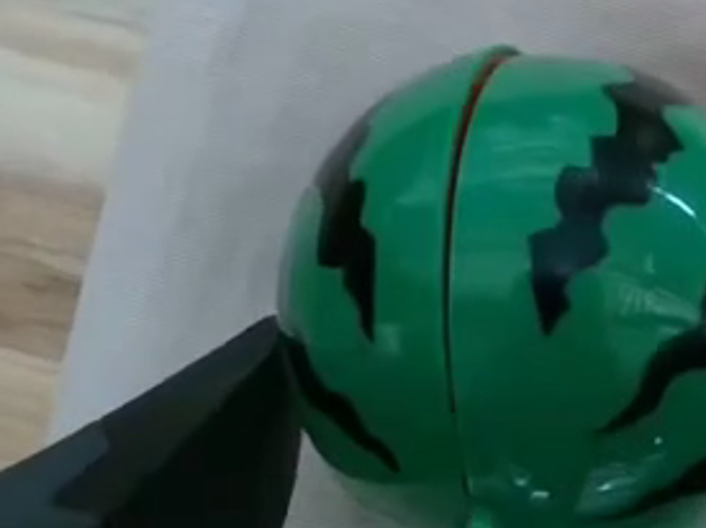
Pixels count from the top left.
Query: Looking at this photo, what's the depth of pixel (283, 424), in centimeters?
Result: The depth is 9.7 cm.
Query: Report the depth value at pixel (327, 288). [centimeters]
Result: Around 8.8 cm.
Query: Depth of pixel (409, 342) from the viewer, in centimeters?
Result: Depth: 8.2 cm.
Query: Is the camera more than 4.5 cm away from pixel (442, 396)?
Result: yes
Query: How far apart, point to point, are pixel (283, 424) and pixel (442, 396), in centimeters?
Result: roughly 2.3 cm
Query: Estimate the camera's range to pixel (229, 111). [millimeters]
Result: The camera is 133 mm from pixel (229, 111).
